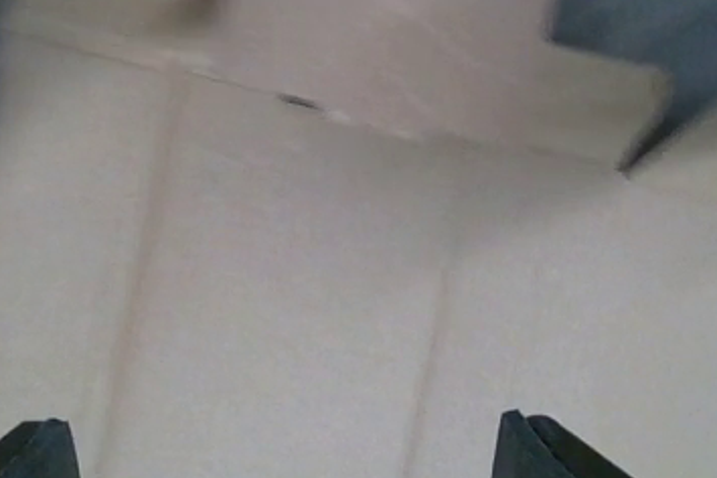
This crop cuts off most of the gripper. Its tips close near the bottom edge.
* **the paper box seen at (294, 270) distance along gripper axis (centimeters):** 13
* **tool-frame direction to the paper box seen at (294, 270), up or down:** down
